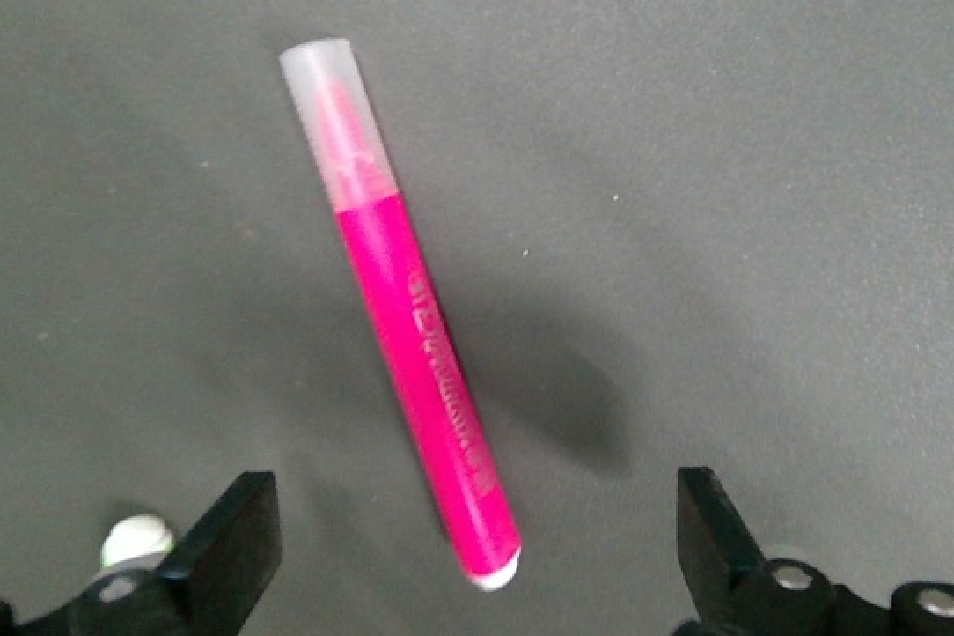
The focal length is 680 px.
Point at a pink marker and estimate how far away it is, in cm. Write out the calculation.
Pixel: (319, 67)
Opposite edges: (311, 43), (500, 587)
Size in the image = √((500 - 311)² + (587 - 43)²) = 576 px
True size ≈ 13.1 cm
Depth = focal length × true size / size in the image = 680 × 13.1 / 576 = 15.5 cm
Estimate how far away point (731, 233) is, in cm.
15.3
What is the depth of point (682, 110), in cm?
14.8
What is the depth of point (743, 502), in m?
0.165
